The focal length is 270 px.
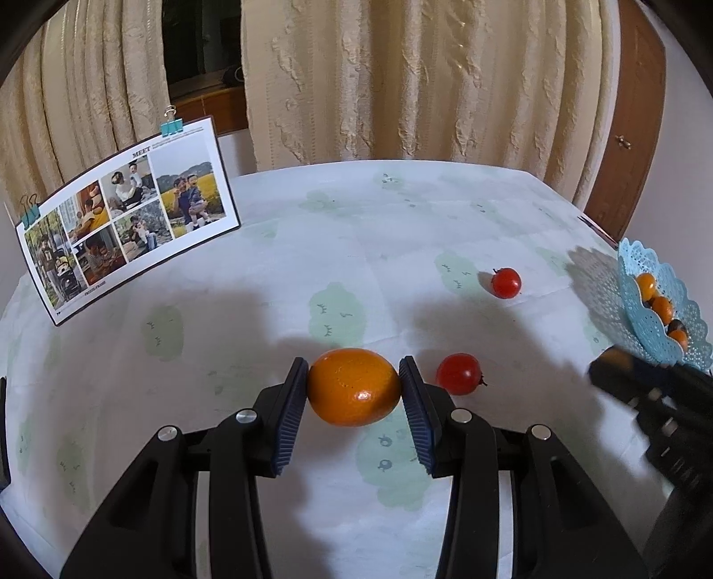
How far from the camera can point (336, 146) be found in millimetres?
522

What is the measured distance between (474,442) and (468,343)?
138 mm

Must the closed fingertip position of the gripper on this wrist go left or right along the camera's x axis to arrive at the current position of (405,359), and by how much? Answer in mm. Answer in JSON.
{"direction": "right", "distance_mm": 23}

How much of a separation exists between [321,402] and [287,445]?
3.1 cm

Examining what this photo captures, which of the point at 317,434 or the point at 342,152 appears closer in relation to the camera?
the point at 317,434

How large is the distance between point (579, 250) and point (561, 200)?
0.637ft

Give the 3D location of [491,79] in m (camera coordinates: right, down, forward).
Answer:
(0.390, -0.608, 0.523)

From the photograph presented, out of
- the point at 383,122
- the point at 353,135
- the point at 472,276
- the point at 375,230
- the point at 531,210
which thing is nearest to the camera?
the point at 472,276

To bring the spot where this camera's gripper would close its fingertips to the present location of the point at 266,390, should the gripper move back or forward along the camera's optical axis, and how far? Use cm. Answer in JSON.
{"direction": "back", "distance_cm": 3.6}

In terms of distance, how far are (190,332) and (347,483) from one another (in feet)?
0.539

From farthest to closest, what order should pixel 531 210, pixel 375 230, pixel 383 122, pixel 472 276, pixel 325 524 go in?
pixel 383 122 → pixel 531 210 → pixel 375 230 → pixel 472 276 → pixel 325 524

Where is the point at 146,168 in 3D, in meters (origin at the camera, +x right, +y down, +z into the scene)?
(-0.224, -0.136, 0.210)

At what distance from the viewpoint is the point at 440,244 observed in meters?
0.276

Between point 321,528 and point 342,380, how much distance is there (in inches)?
3.62

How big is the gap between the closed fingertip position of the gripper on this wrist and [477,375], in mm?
78

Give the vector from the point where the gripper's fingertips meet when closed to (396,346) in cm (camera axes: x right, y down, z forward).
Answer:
(3.1, 0.3, 6.0)

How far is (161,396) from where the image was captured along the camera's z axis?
0.502 feet

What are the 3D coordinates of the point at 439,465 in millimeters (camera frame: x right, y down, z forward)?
(24, 48, 62)

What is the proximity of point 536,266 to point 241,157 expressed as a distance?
2.160ft

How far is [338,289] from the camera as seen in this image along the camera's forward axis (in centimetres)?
22.9

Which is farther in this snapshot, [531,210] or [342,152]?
[342,152]

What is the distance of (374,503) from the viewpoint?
0.382 feet

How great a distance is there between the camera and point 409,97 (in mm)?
458

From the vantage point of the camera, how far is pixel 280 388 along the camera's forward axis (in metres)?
0.096

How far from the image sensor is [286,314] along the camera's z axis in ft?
0.692

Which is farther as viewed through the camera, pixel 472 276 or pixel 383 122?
pixel 383 122

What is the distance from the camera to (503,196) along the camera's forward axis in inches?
14.77
